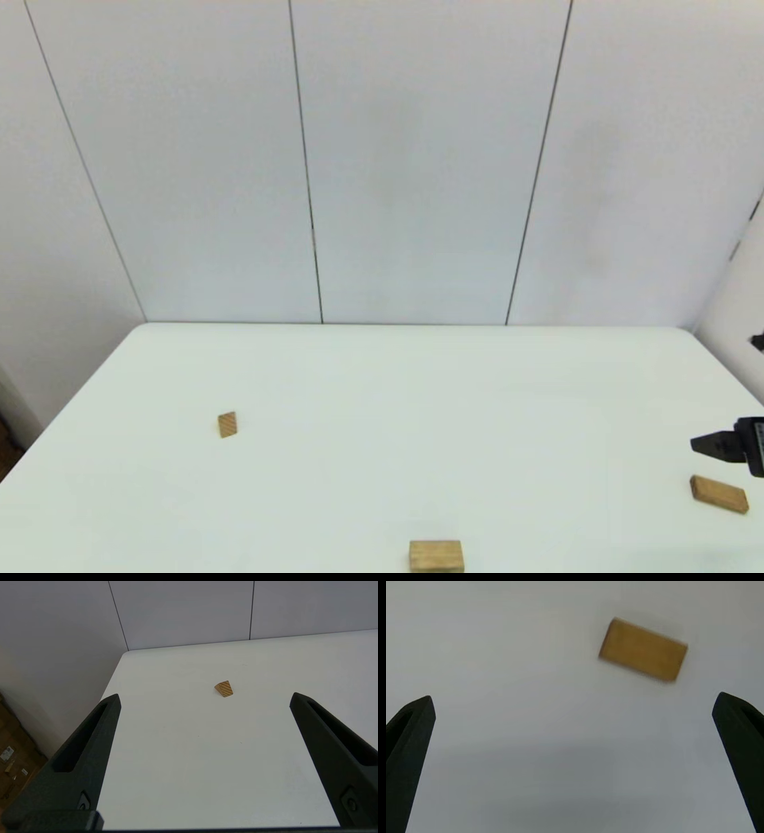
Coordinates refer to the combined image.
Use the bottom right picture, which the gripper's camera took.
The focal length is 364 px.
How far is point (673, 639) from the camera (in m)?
0.322
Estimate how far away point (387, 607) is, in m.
0.324
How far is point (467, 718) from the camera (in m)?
0.323
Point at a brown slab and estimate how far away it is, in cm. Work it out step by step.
Pixel: (643, 649)
Opposite edges: (604, 636), (681, 665)
Span in the image = sqrt((681 - 604)^2 + (665 - 636)^2) = 82 px
Real span ≈ 6.8 cm
Depth = focal length * real span / span in the image = 364 * 6.8 / 82 = 30.2 cm
